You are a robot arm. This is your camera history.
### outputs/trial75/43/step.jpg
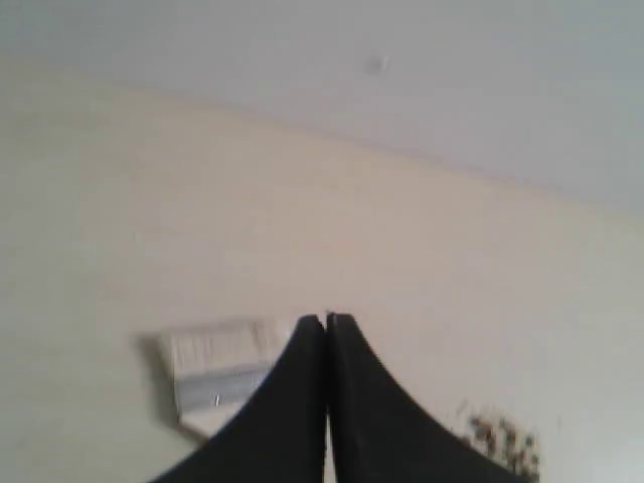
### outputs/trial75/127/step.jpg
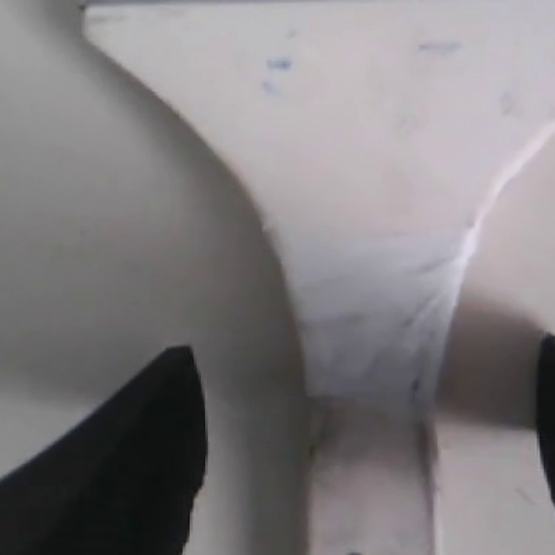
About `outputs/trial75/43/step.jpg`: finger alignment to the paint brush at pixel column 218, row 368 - left by 3.1 in / down by 6.6 in
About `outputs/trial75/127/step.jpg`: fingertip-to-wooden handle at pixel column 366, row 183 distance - 1.5 in
